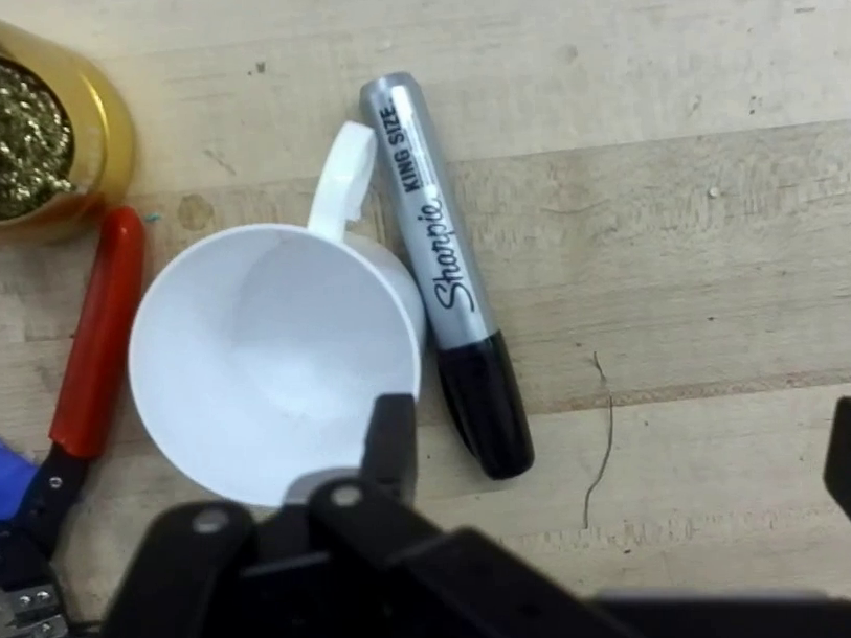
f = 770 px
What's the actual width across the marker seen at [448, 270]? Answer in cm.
2.0 cm
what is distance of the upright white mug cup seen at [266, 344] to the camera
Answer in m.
0.264 m
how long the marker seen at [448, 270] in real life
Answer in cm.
13.8 cm
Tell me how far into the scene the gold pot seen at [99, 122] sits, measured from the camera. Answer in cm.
23.8 cm
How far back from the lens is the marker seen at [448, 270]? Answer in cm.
24.9 cm
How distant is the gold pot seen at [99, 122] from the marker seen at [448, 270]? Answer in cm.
11.7 cm
